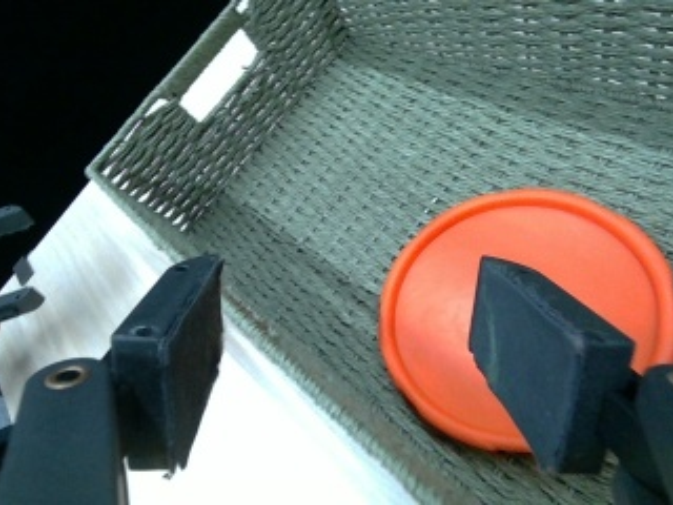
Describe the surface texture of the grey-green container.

Woven, like wicker

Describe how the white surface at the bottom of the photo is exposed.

Very bright and overexposed

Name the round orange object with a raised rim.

A plastic disc, like a frisbee or lid

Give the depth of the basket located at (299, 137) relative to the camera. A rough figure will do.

16 inches

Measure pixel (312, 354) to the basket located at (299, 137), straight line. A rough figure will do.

8 inches

